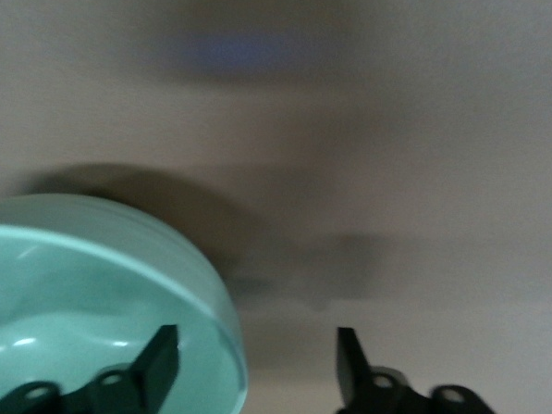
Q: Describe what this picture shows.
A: A shiny pale turquoise bowl sits at the lower left on a plain light surface, with two black gripper fingers at the bottom edge and soft shadows behind.
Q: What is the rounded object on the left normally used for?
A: It looks like a bowl, which is normally used for holding food or other items.
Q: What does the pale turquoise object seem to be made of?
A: It seems to be made of smooth, glossy plastic, though it could be a glazed ceramic.
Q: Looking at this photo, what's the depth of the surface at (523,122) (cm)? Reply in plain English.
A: About 13.8 centimetres from the camera.
